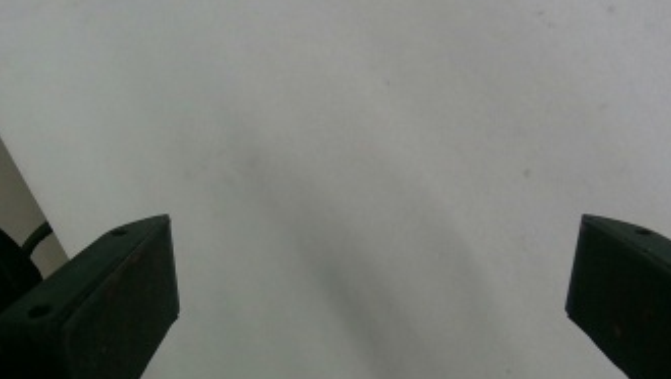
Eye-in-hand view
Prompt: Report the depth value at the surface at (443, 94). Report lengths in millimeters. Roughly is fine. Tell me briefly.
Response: Its depth is about 163 millimeters.

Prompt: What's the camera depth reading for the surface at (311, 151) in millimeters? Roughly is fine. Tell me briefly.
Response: About 167 millimeters from the camera.

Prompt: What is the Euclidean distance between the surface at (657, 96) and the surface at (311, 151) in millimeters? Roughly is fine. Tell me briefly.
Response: Just about 123 millimeters.

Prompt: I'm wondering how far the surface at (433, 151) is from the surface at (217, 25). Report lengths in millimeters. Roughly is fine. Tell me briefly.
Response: They're about 96 millimeters apart.

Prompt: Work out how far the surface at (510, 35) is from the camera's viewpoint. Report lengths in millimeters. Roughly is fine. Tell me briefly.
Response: It's roughly 162 millimeters from the lens.

